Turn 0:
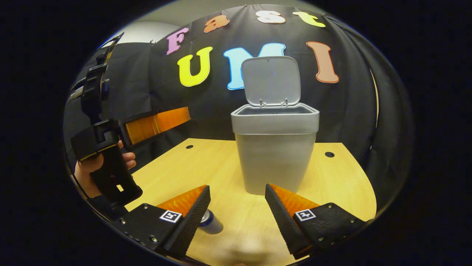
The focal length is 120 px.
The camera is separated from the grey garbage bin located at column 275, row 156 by twenty-six centimetres.
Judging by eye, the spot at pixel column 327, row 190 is twenty-six centimetres from the camera.
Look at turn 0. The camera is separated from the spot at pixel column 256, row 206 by twenty-eight centimetres.
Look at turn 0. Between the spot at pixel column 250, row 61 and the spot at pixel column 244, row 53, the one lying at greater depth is the spot at pixel column 244, row 53.
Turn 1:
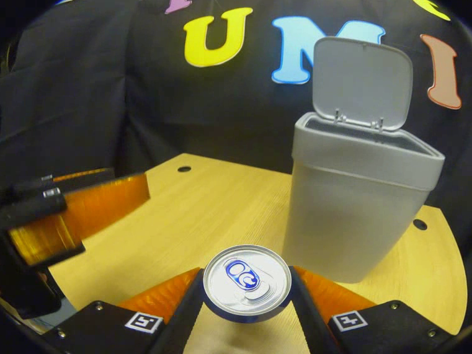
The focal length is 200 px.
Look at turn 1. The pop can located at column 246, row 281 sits twelve centimetres from the camera.
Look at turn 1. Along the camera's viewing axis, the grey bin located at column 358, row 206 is twenty-one centimetres out.
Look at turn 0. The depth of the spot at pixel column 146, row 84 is seventy-four centimetres.
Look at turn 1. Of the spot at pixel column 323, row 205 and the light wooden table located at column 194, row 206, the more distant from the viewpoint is the light wooden table located at column 194, row 206.
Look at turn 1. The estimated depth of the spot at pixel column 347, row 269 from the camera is twenty-six centimetres.
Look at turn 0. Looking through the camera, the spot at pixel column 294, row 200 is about ten centimetres away.
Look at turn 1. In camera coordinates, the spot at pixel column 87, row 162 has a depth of eighty-one centimetres.
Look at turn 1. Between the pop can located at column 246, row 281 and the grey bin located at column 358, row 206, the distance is eighteen centimetres.
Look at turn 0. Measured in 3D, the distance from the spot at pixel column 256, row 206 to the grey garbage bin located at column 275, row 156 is eighteen centimetres.
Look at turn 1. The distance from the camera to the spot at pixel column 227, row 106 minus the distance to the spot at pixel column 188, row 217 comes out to eighteen centimetres.
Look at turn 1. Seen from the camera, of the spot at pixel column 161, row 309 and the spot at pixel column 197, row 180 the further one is the spot at pixel column 197, row 180.
